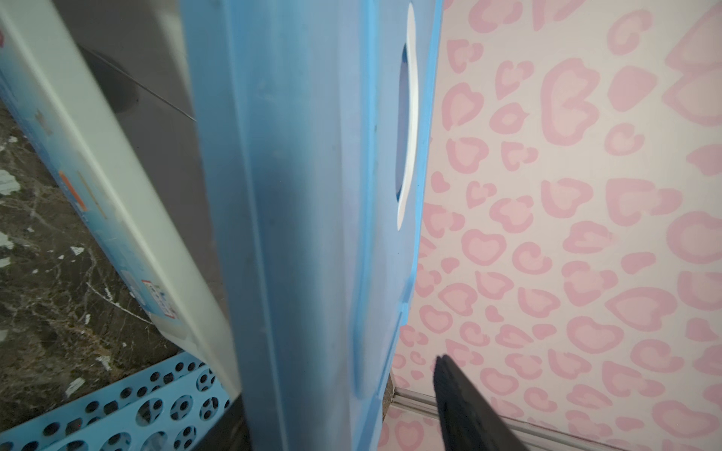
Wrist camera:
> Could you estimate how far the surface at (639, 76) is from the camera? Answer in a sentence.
The surface at (639, 76) lies at roughly 30.8 cm from the camera.
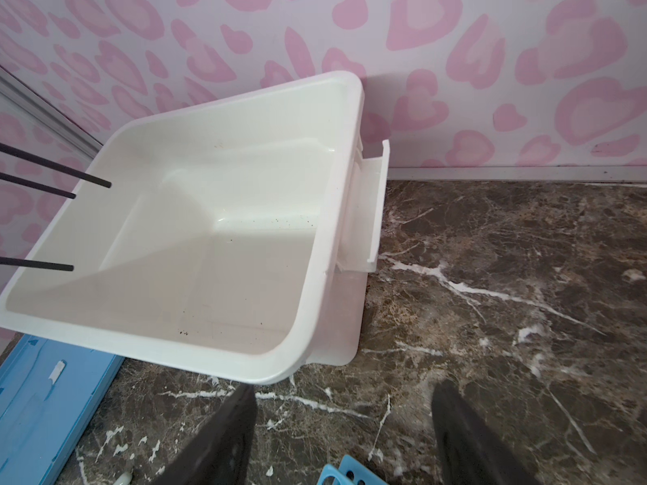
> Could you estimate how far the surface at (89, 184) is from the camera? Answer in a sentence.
The surface at (89, 184) lies at roughly 32.3 cm from the camera.
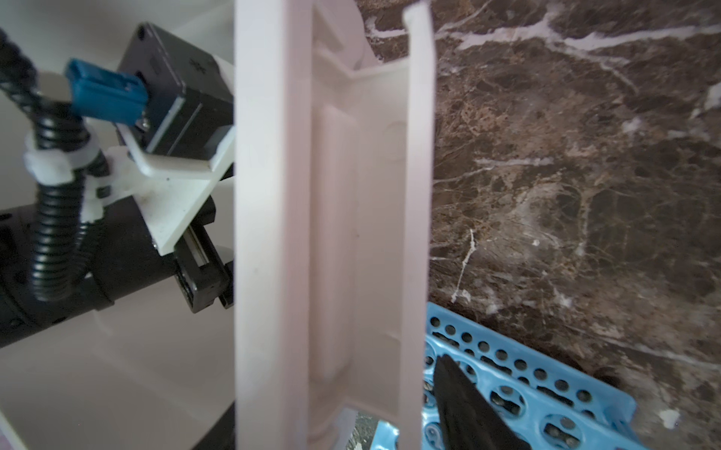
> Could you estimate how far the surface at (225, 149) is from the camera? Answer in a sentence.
The surface at (225, 149) lies at roughly 10.4 cm from the camera.
